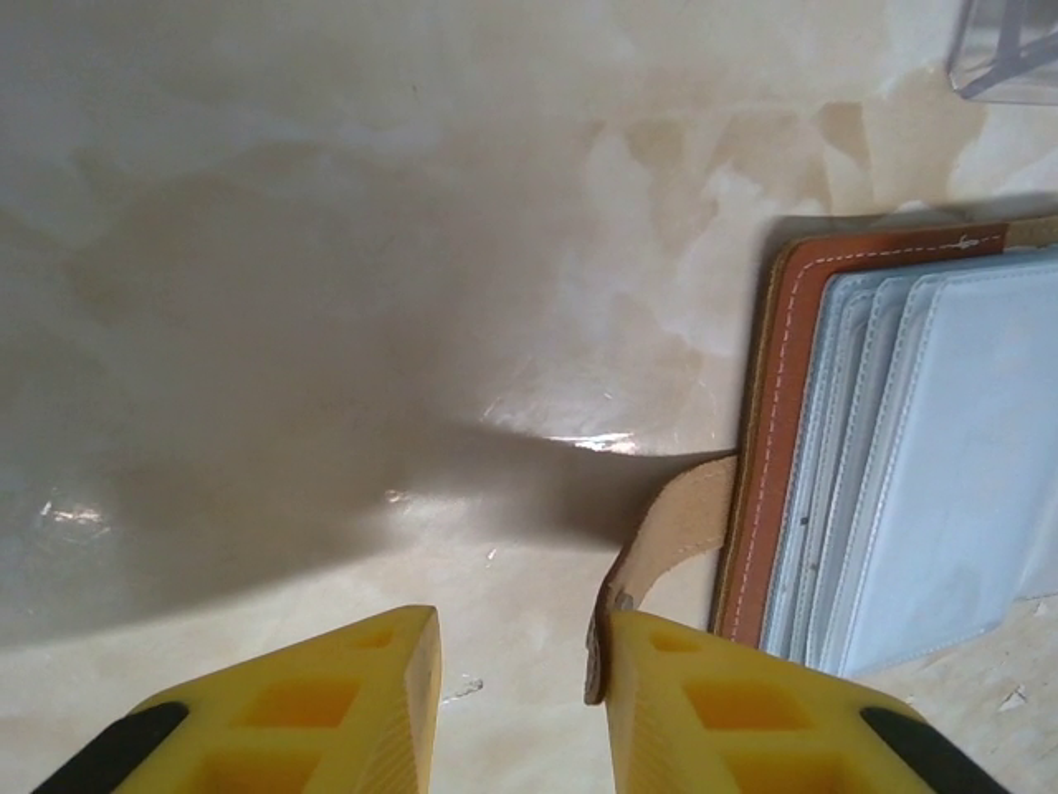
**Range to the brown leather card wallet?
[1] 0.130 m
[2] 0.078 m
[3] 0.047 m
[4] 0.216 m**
1

